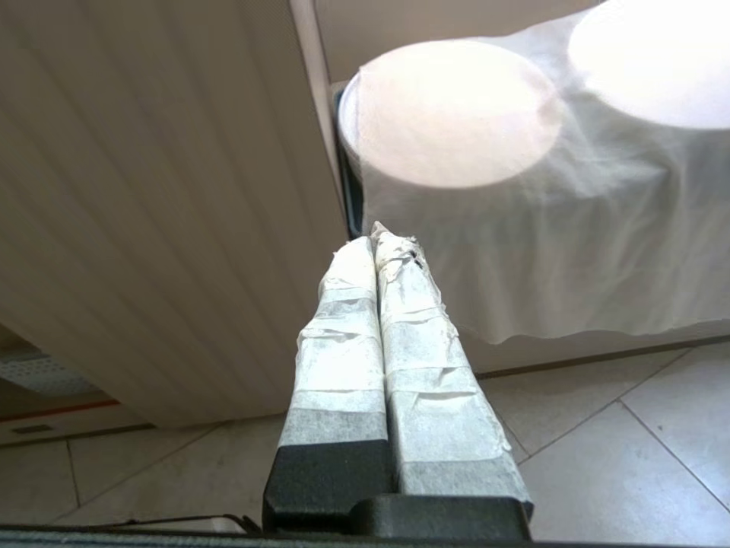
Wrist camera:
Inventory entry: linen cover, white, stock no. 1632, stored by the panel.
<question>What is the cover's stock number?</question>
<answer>Stock no. 1632</answer>
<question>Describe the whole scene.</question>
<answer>Two gripper fingers wrapped in whitish tape reach up from the bottom of the view. A thin white cloth hangs over two pale round shapes on the right, and a beige ribbed panel fills much of the left. Light floor tiles are visible below.</answer>
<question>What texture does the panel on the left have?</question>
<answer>It has long parallel grooves.</answer>
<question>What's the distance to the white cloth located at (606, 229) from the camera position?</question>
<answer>approx. 525 mm</answer>
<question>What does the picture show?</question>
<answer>A gripper with tape-wrapped fingers points toward a sheer white cloth draped over pale round shapes, beside a beige ribbed panel.</answer>
